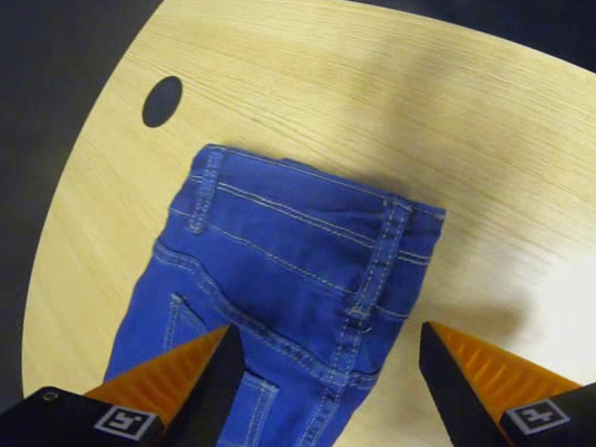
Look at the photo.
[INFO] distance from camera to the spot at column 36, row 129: 30.6 cm
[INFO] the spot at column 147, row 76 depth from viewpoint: 31.2 cm
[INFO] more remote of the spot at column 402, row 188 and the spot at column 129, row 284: the spot at column 129, row 284
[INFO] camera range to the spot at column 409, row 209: 16.6 cm
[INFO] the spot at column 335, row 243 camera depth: 18.0 cm
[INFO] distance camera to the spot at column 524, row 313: 14.4 cm
